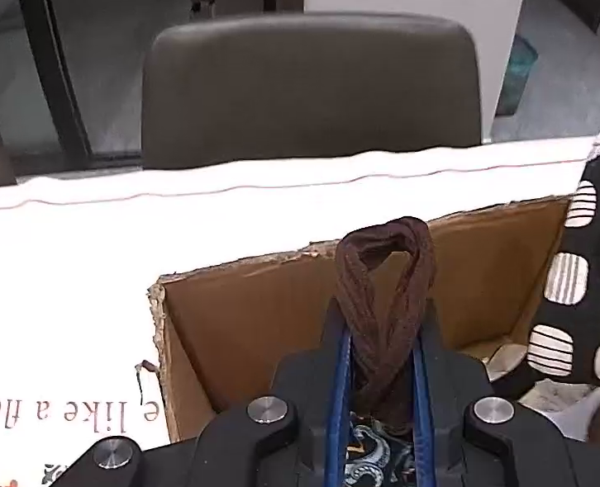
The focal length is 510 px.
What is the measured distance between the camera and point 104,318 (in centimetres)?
39.1

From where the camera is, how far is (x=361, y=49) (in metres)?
0.50

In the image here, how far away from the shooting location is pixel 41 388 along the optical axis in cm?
34.7

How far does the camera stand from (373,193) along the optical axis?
1.560ft

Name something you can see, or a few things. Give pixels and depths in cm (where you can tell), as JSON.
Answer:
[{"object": "patterned dark cloth", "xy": [381, 466], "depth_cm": 22.0}, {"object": "open cardboard box", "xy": [257, 301], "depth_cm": 25.0}, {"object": "folded brown knit cloth", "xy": [385, 293]}]

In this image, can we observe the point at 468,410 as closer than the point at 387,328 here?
Yes

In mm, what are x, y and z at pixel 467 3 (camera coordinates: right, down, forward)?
(425, -625, 1166)

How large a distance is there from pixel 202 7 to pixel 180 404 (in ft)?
4.81

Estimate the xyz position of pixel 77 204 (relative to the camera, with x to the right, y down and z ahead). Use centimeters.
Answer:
(-22.5, -3.3, 47.5)

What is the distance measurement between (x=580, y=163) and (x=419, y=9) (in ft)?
2.81

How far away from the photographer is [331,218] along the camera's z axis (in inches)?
17.94

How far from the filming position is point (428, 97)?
20.46 inches

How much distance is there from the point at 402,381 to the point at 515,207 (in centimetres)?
17.6

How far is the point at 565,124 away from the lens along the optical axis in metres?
1.73

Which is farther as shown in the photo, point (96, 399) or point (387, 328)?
point (96, 399)

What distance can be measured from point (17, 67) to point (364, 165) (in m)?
1.40

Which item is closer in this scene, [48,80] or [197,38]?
[197,38]

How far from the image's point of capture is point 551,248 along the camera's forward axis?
0.938 ft
